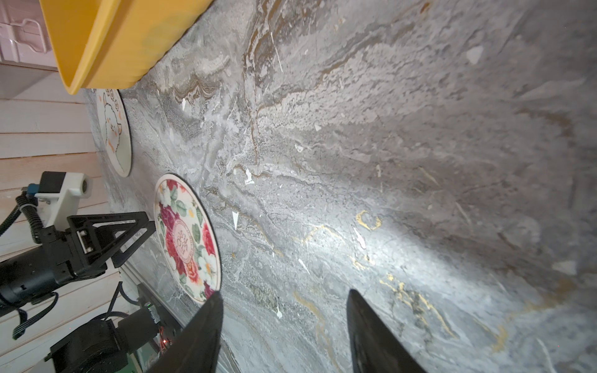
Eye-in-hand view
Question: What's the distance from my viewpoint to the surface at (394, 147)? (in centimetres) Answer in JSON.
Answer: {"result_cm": 11.0}

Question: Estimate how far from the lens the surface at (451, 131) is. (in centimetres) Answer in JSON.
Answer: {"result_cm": 9.5}

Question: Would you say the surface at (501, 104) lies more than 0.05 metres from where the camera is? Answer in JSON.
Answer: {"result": true}

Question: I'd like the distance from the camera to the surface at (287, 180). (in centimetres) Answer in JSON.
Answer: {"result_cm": 16.1}

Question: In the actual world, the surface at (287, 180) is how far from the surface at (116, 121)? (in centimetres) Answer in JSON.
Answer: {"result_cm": 39.9}

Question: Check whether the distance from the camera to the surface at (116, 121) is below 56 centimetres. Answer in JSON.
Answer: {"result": true}

